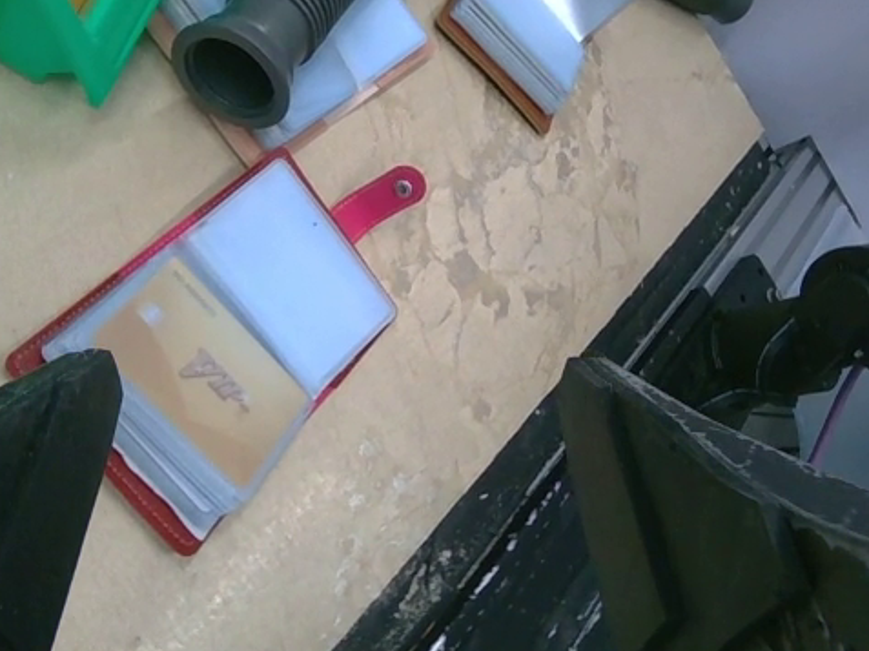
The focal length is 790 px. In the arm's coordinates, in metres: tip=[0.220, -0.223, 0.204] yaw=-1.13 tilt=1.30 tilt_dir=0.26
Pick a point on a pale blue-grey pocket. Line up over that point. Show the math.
Pale blue-grey pocket: pixel (296, 263)
Spot straight below the gripper: (78, 474)
Offset right in the image ≈ 0.077 m
Offset up in the image ≈ 0.095 m
Image right, in the arm's axes = (cos(yaw), sin(yaw)) = (cos(-1.13), sin(-1.13)) = (0.427, -0.904)
Image up, in the arm's axes = (-sin(yaw), cos(yaw)) = (0.904, 0.427)
Move = offset right × image right + offset up × image up = 0.077 × (0.427, -0.904) + 0.095 × (0.904, 0.427) = (0.119, -0.029) m
New position = tip + move = (0.220, -0.223) + (0.119, -0.029) = (0.339, -0.252) m
Length of the move = √(0.119² + (-0.029)²) = 0.122 m
Lined up before the move (within 0.02 m)? 0.122 ≥ 0.02, so no
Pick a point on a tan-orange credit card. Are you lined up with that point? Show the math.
Tan-orange credit card: pixel (195, 367)
Spot straight below the gripper: (78, 474)
Offset right in the image ≈ 0.036 m
Offset up in the image ≈ 0.043 m
Image right, in the arm's axes = (cos(yaw), sin(yaw)) = (cos(-1.13), sin(-1.13)) = (0.427, -0.904)
Image up, in the arm's axes = (-sin(yaw), cos(yaw)) = (0.904, 0.427)
Move = offset right × image right + offset up × image up = 0.036 × (0.427, -0.904) + 0.043 × (0.904, 0.427) = (0.054, -0.014) m
New position = tip + move = (0.220, -0.223) + (0.054, -0.014) = (0.274, -0.237) m
Length of the move = √(0.054² + (-0.014)²) = 0.056 m
Lined up (within 0.02 m)? 0.056 ≥ 0.02, so no
